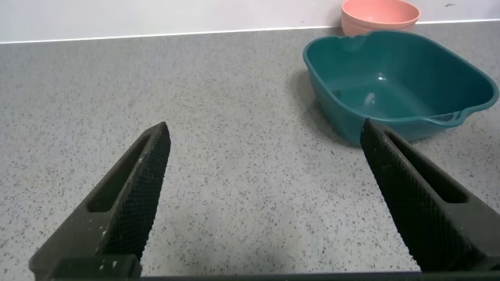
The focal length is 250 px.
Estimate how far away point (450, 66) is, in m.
0.353
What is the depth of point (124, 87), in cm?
44.8
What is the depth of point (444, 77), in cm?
36.1
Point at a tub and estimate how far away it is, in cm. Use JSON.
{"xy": [398, 86], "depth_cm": 42.3}
